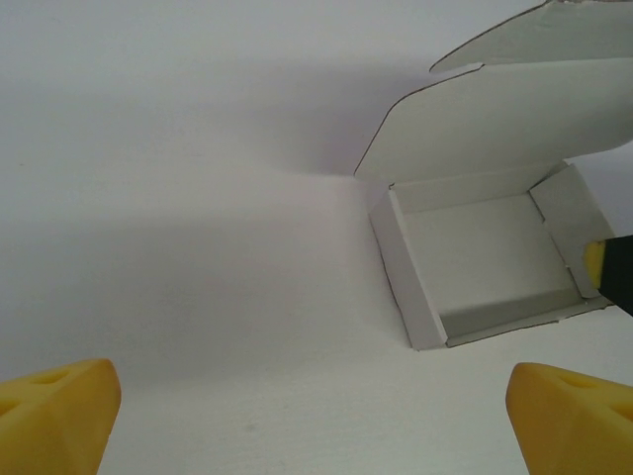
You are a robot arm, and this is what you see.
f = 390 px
(1) Which is nearer to us in this shot, the point at (101, 291) or the point at (146, 15)?
Solution: The point at (101, 291) sits closer.
(2) Are the camera and the point at (122, 266) separated by more than 390mm? Write 1 for yes and 0 for no.
Solution: 0
(3) Give me the depth of the point at (19, 25). (in mm) Roughly is fine.
Solution: Around 255mm.
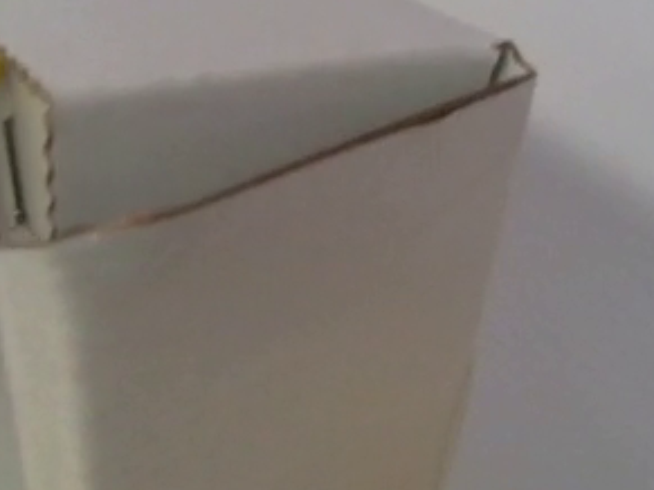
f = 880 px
(4) Are the camera and the point at (509, 302) separated by more than 600mm? Write 1 for yes and 0 for no.
Solution: 0
(5) Give me the depth of the point at (77, 482). (in mm) Roughly is fine.
Solution: Around 64mm.
